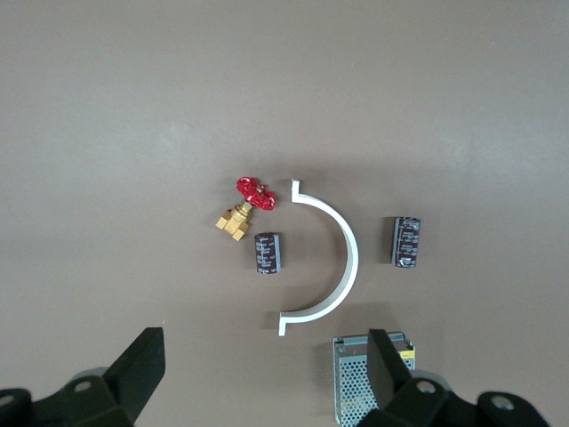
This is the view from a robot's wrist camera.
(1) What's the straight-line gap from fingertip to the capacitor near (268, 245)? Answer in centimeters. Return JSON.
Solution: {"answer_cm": 25.3}
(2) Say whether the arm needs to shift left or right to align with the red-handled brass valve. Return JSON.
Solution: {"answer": "left"}
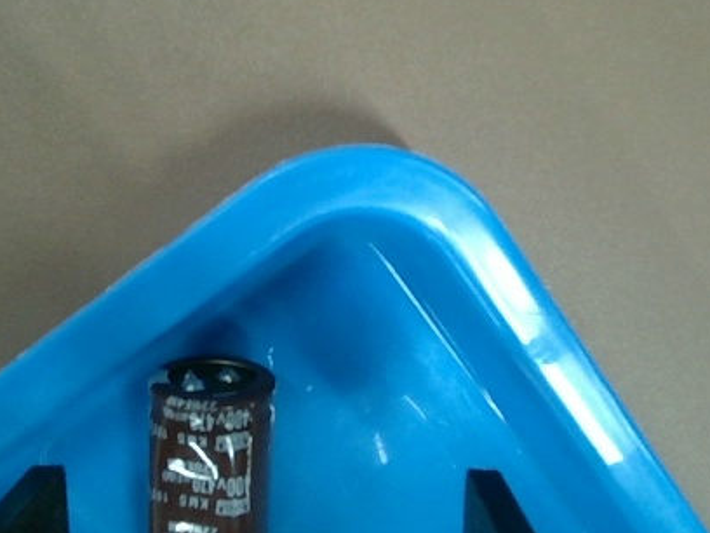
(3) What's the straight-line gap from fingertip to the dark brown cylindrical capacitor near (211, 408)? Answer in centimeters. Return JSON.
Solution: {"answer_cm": 3.4}
